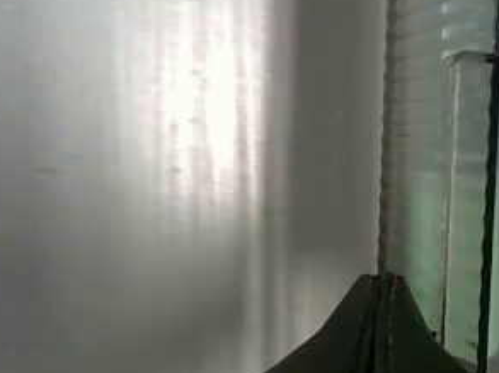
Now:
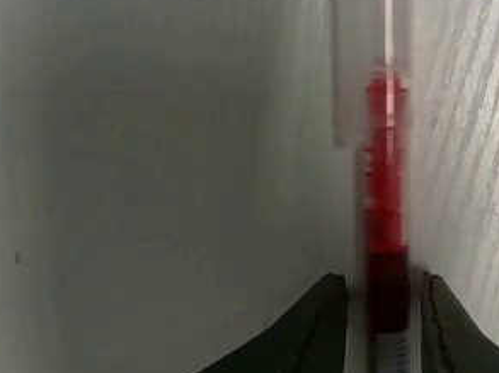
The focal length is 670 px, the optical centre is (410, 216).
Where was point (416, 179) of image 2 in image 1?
out of view
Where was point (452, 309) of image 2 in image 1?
on the gripper
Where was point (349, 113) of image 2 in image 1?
out of view
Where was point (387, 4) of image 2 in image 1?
out of view
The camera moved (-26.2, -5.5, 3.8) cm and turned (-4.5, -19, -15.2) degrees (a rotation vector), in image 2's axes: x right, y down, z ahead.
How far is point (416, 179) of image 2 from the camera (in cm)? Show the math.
Same point in image 1: out of view, so can't triangulate
Depth ~ 14.6 cm
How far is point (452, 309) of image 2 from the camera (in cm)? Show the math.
Same point in image 1: it moves with the camera, so can't triangulate
Depth ~ 12.1 cm
